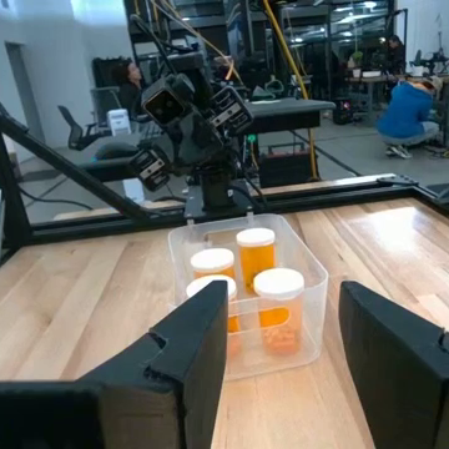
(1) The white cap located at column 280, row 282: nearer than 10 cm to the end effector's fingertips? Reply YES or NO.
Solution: NO
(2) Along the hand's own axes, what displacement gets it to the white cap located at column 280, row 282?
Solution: 1.4 cm right, 11.5 cm down, 21.7 cm forward
